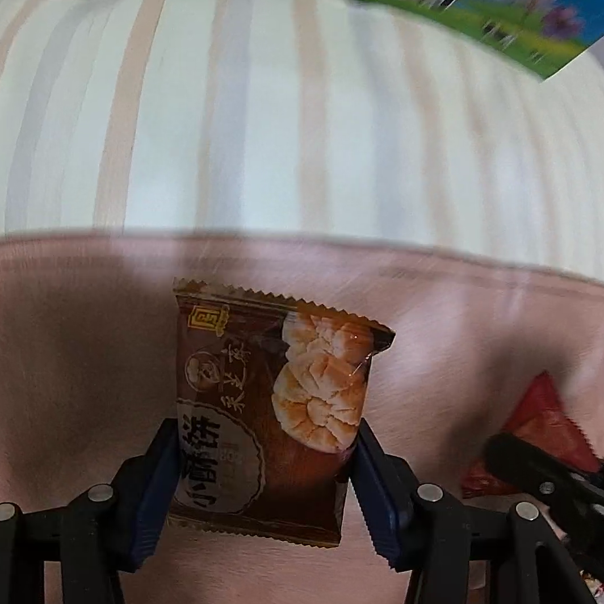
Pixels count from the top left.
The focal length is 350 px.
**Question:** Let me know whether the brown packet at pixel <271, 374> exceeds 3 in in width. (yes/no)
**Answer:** no

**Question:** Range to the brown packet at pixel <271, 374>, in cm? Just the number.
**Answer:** 9.0

